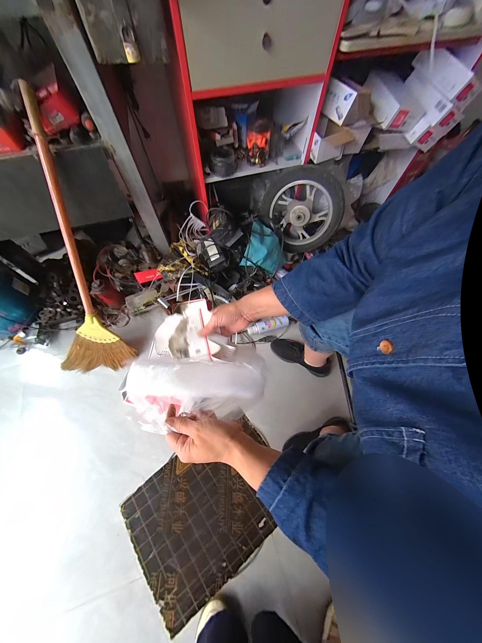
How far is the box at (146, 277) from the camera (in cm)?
92.7
